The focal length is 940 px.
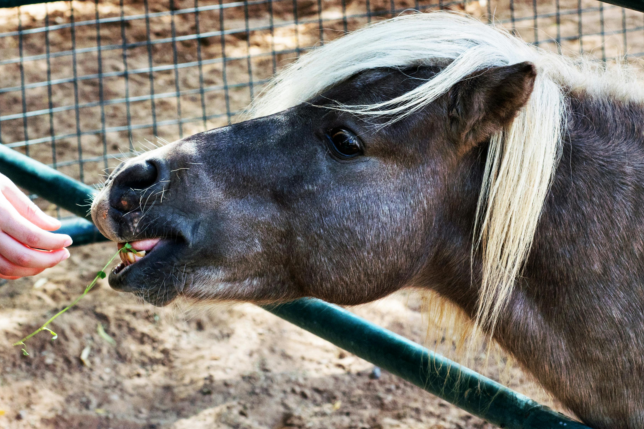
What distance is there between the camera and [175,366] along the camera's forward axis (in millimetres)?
3496

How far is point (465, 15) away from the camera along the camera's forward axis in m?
1.95

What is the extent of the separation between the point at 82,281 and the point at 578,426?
279 cm

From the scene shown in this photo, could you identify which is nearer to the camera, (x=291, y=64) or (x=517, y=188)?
(x=517, y=188)

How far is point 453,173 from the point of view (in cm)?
177

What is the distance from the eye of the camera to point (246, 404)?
328 centimetres

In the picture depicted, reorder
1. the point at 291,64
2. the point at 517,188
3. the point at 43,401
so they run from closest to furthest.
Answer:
the point at 517,188, the point at 291,64, the point at 43,401

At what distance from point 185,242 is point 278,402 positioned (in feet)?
5.55

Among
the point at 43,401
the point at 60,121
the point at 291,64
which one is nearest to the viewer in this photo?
the point at 291,64

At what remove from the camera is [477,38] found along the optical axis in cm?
180

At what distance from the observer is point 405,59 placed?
1787mm

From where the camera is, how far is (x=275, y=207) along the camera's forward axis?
1767 millimetres

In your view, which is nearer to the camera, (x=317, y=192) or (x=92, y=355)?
(x=317, y=192)

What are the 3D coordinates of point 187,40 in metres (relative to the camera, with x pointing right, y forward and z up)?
(-0.78, 5.42, 1.01)

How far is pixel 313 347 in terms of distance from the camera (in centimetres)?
362

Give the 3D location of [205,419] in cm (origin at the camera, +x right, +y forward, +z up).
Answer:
(-40, 320, -70)

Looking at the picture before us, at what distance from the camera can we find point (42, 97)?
4.87 meters

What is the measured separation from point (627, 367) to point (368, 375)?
1822 mm

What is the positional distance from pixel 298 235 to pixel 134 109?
3335 millimetres

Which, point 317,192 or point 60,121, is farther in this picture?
point 60,121

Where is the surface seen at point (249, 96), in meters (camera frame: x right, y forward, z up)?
(-0.39, 5.03, 0.64)

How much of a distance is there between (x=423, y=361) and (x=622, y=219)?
457 mm

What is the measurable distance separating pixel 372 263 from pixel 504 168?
304mm
